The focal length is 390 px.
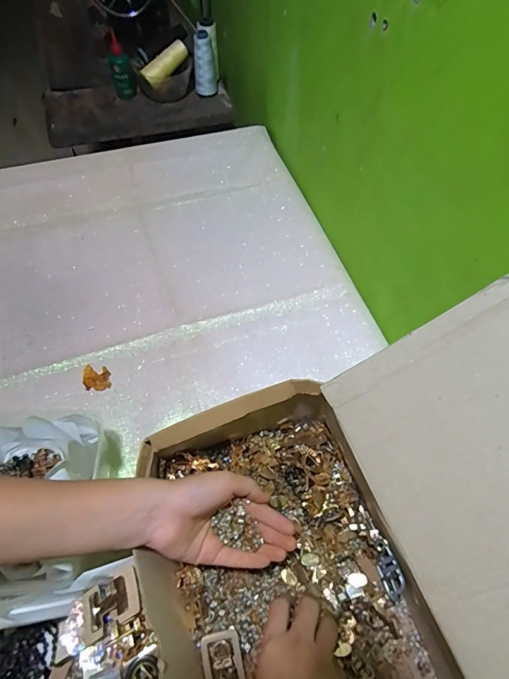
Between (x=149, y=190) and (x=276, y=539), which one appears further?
(x=149, y=190)

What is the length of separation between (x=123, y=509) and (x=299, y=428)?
0.737 ft

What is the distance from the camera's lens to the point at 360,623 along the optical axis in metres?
0.372

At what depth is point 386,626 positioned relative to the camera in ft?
1.231

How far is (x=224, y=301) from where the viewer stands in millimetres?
572

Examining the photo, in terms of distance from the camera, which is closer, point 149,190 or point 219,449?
point 219,449

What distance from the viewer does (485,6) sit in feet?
0.958

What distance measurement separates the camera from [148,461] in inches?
14.35

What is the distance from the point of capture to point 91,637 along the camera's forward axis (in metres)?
0.318

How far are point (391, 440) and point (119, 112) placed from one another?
0.823m

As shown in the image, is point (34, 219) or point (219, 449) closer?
point (219, 449)

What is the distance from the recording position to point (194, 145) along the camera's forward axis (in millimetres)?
740

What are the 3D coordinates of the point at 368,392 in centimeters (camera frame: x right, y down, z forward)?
(10.8, 5.0, 36.4)

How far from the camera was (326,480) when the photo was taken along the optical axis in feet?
1.396

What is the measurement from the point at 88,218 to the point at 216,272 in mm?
257

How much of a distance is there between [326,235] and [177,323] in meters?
0.285

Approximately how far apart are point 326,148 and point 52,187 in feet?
1.551

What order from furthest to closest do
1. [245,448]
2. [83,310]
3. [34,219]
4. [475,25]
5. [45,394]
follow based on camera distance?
[34,219] > [83,310] > [45,394] > [245,448] > [475,25]

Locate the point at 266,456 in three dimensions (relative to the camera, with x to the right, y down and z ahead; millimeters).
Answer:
(14, 133, 440)

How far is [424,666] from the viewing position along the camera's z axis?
14.28 inches

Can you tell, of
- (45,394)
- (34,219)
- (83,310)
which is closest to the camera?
(45,394)

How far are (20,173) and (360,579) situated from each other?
80.2 cm

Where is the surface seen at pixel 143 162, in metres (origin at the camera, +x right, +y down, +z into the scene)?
(-0.206, -0.326, 0.712)
